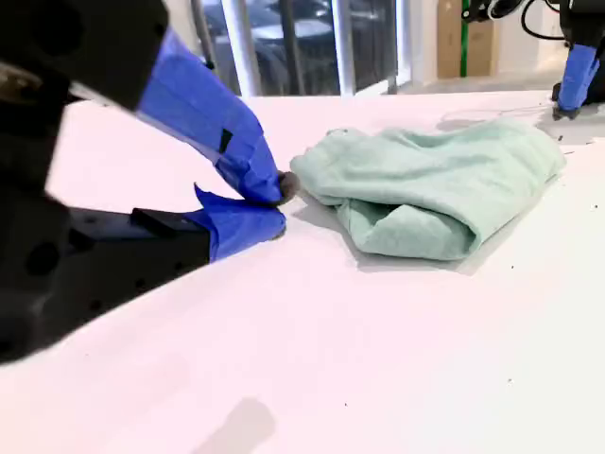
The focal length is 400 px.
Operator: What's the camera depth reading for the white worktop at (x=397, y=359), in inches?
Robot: That's 6.3 in.
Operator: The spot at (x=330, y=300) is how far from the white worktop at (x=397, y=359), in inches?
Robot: roughly 2.0 in
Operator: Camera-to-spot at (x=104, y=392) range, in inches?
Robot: Close to 6.4 in.
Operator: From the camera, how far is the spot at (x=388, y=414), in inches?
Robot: Roughly 5.4 in.
